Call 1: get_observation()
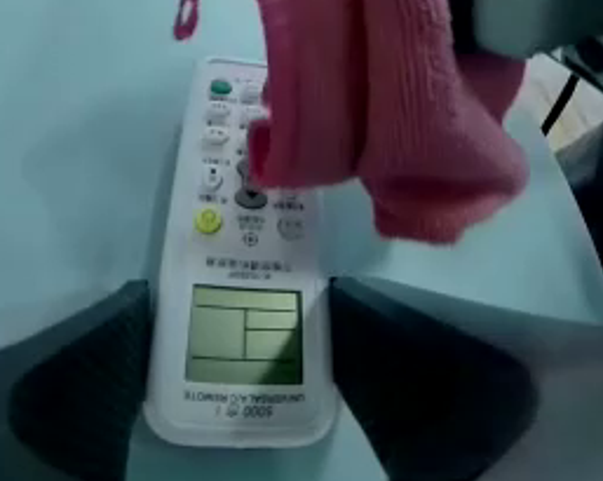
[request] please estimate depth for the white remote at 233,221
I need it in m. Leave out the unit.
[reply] 0.083
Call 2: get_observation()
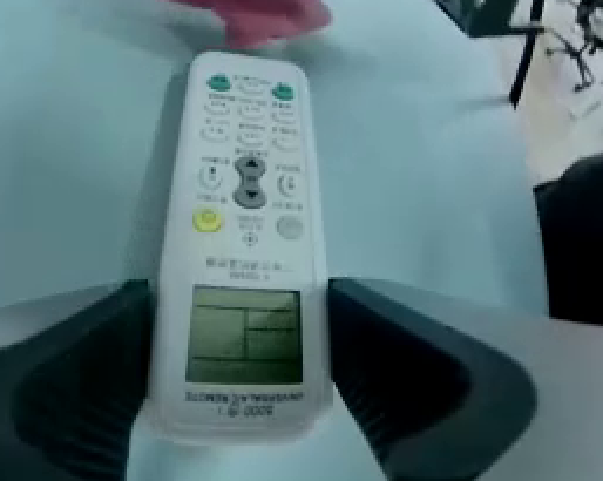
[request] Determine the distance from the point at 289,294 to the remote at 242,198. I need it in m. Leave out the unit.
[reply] 0.030
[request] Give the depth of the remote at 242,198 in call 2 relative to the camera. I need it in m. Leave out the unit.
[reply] 0.103
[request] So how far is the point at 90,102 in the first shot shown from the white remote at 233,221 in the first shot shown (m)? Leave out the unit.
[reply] 0.097
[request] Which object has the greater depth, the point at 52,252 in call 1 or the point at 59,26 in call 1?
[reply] point at 59,26 in call 1
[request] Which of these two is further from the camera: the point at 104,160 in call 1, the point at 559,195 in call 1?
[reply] point at 559,195 in call 1
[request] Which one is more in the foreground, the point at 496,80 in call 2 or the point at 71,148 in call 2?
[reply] point at 71,148 in call 2
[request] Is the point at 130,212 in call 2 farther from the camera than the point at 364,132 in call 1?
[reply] yes
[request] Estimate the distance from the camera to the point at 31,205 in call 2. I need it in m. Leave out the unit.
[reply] 0.098
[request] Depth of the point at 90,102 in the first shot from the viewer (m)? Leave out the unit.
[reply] 0.124
